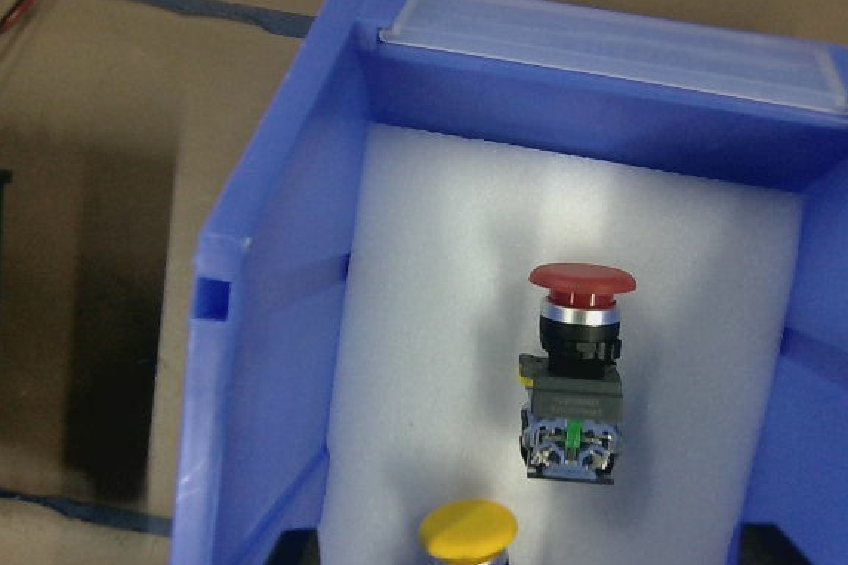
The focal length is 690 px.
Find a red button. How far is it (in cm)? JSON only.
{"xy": [579, 286], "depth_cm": 24.0}
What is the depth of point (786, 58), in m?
0.235
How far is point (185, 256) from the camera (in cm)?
31.1
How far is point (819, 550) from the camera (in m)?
0.221
